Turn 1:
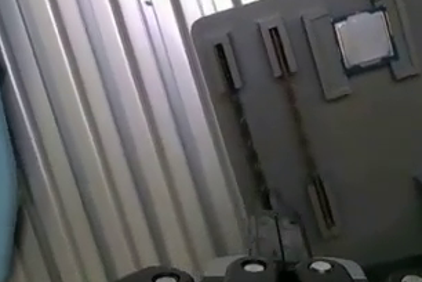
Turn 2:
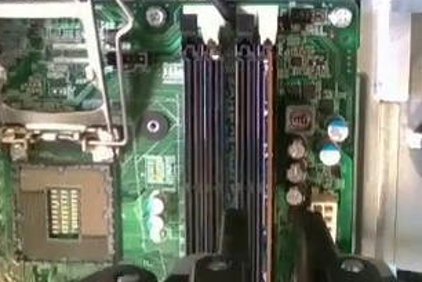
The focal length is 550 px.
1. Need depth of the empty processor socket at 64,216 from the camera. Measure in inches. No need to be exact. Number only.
9
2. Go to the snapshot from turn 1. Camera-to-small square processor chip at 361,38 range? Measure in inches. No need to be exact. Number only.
14
